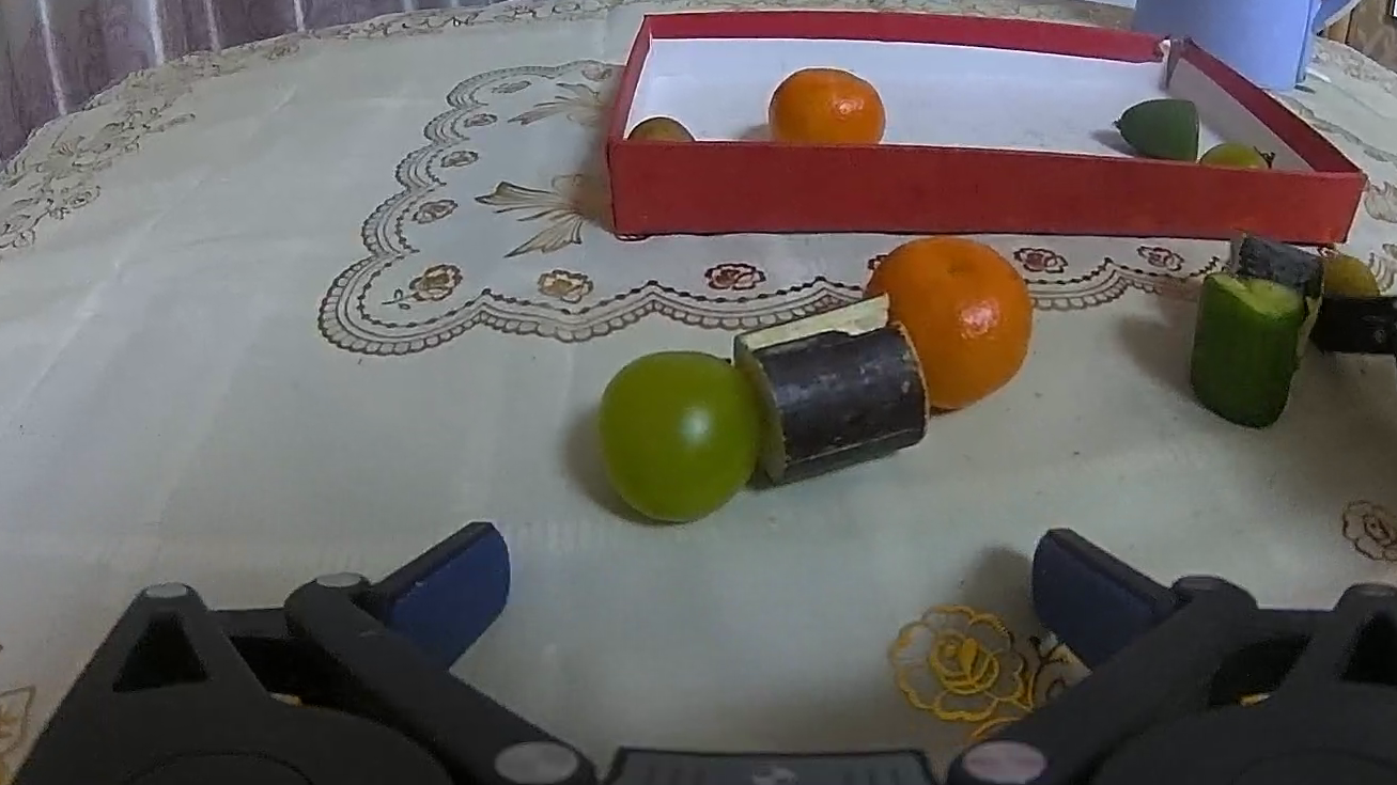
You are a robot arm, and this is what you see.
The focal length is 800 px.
Prompt: Ignore everything else; how wide is the green tomato located at (678, 419)?
Response: 31 mm.

Prompt: What's the range from the camera to the orange located at (957, 298)?
Response: 179 mm.

Prompt: Now find how far the orange located at (957, 298) is from the green tomato located at (678, 419).
Response: 71 mm.

